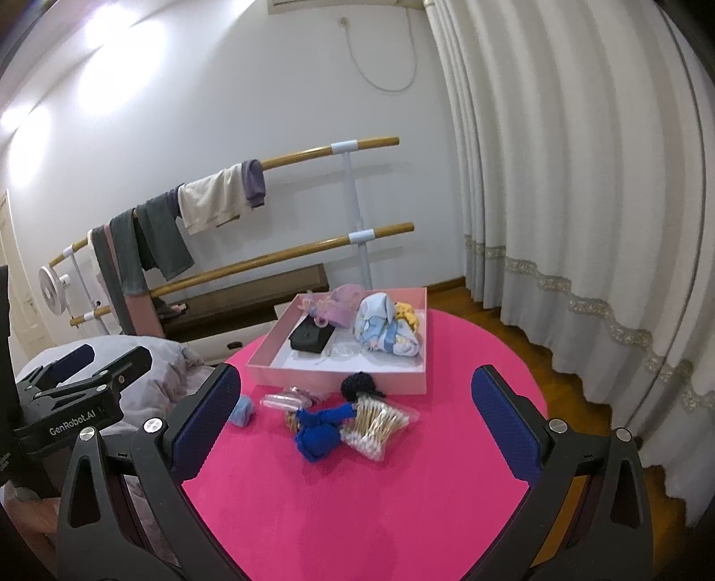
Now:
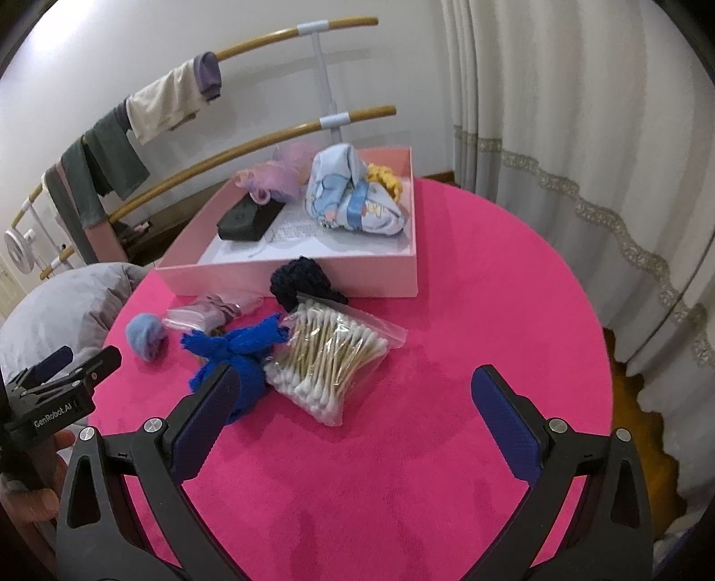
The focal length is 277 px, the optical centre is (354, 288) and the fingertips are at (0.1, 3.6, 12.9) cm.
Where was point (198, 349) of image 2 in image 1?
[304, 419]
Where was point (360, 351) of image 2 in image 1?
[394, 422]
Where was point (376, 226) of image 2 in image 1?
[402, 351]
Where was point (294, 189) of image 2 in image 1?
[346, 321]
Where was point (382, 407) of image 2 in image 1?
[405, 452]
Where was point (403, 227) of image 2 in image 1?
[419, 351]
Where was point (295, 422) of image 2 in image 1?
[355, 461]
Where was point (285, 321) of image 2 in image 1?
[353, 406]
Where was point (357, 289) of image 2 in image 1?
[391, 390]
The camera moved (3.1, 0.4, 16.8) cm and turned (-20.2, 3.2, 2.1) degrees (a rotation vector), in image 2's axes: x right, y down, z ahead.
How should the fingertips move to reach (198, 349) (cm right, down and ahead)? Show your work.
Match in image 1: (304, 419)
Lens distortion: too large to triangulate
Estimated depth ≈ 15.8 cm
Right of the camera ≈ -10.3 cm
Down from the camera ≈ 4.0 cm
Offset = (right, down, depth) - fingertips = (-10.3, 4.0, 15.8) - (0.1, 3.6, 12.9) = (-10.4, 0.4, 2.9) cm
If I closed now, would that point be between the fingertips? no
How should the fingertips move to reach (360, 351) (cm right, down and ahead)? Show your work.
Match in image 1: (394, 422)
Lens distortion: too large to triangulate
Estimated depth ≈ 18.6 cm
Right of the camera = (x - centre x) · depth / focal length = (360 - 354) · 18.6 / 277 = 0.4 cm
Down from the camera = (y - centre y) · depth / focal length = (351 - 288) · 18.6 / 277 = 4.2 cm
Offset = (right, down, depth) - fingertips = (0.4, 4.2, 18.6) - (0.1, 3.6, 12.9) = (0.3, 0.6, 5.7) cm
If I closed now, would that point be between the fingertips? no
